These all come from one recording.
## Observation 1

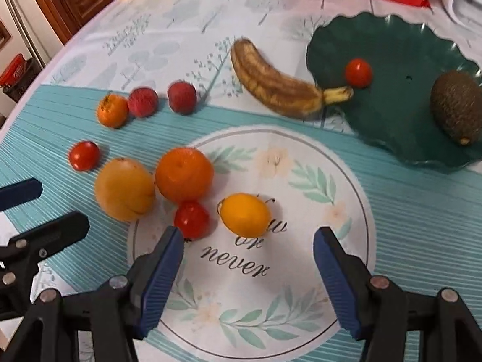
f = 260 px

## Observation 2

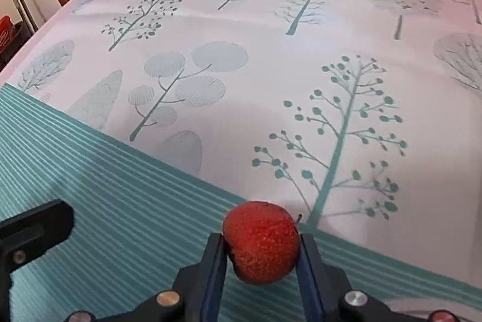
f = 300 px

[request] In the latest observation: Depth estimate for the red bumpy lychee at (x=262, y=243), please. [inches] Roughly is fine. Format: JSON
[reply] {"answer_in": 4}
